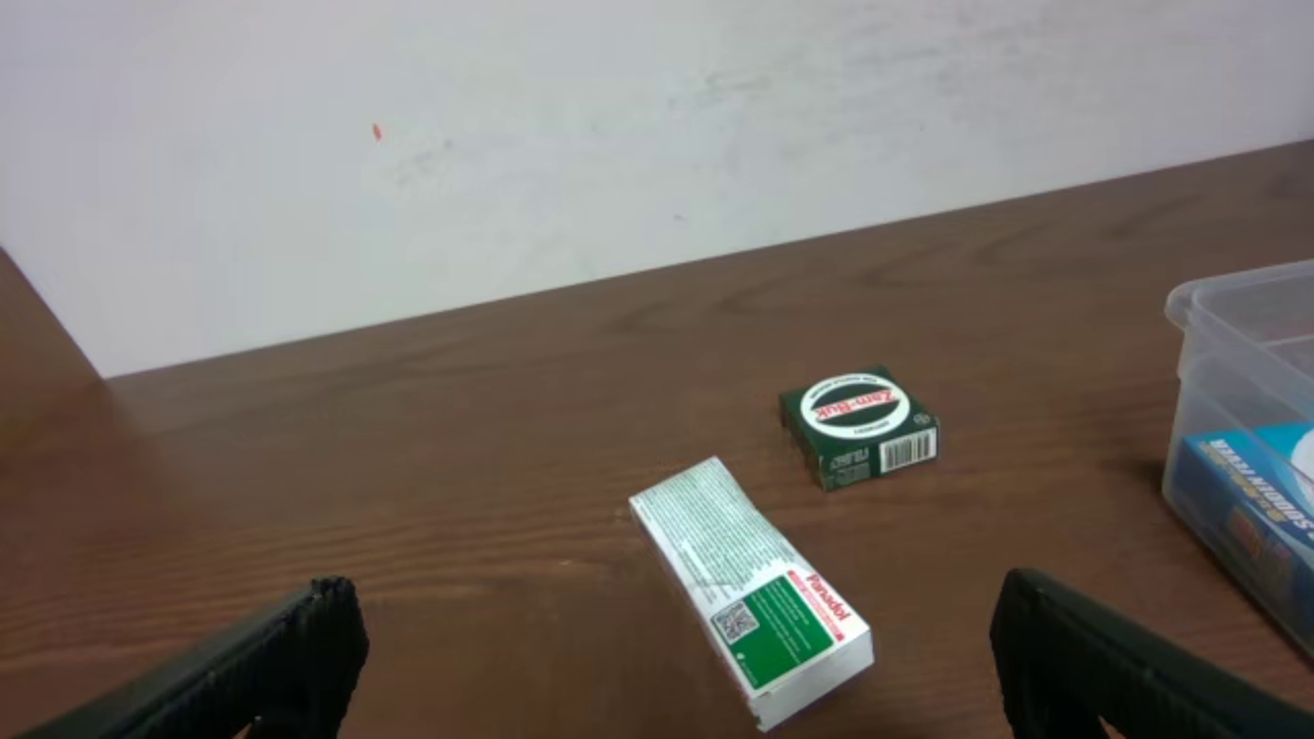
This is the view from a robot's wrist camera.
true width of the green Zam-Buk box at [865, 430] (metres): 0.06
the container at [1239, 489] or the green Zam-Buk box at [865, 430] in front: container
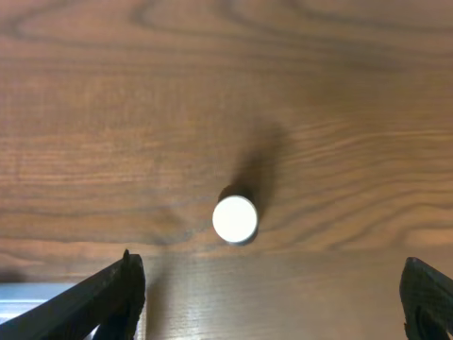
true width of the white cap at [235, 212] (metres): 0.03
